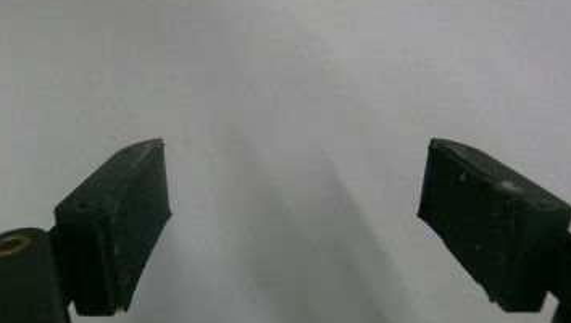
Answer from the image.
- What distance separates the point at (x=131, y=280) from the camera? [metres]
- roughly 0.075 metres
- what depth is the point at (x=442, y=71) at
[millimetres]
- roughly 163 millimetres
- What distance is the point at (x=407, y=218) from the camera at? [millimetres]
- roughly 140 millimetres
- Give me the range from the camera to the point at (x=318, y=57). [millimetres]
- roughly 158 millimetres
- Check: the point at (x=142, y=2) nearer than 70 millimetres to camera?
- nope
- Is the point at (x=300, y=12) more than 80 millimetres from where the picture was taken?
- yep
